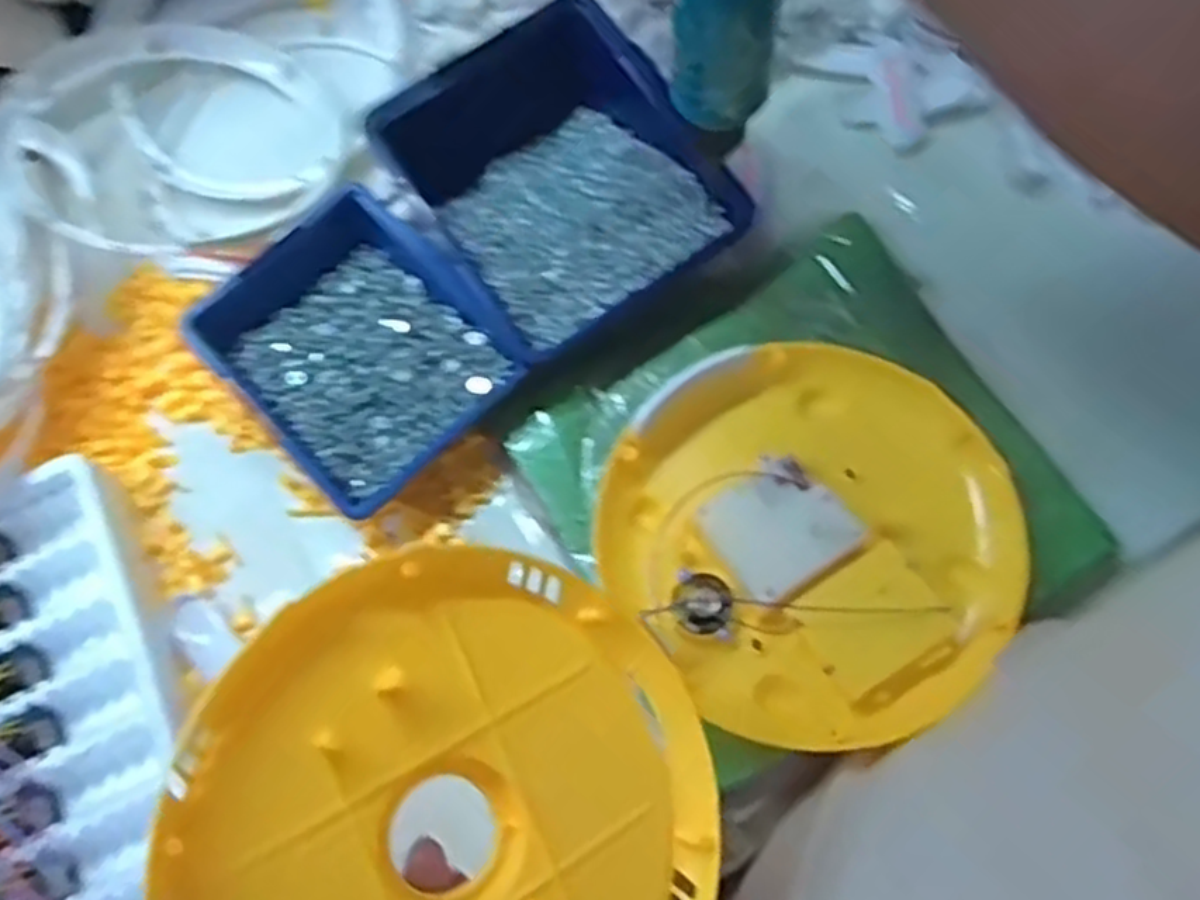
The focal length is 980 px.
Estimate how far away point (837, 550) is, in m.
0.431
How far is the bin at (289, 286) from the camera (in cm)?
50.5
